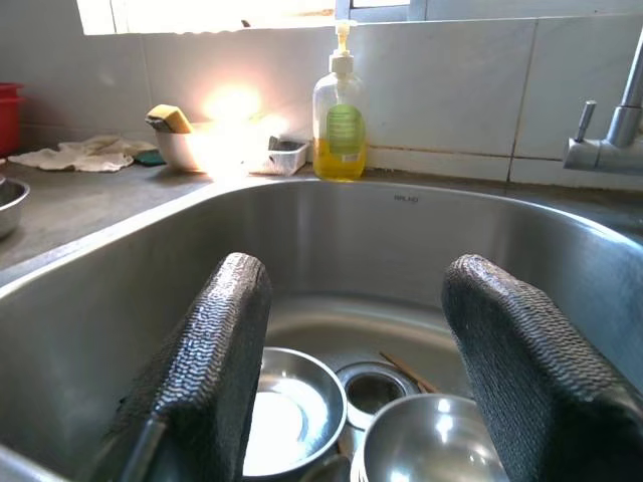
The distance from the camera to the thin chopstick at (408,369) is 49.9 centimeters.
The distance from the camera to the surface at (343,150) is 52.2 centimeters.
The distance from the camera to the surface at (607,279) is 36.8 centimeters.
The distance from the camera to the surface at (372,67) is 53.8 centimeters.
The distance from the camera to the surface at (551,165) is 50.5 centimeters.
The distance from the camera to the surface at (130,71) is 69.8 centimeters.
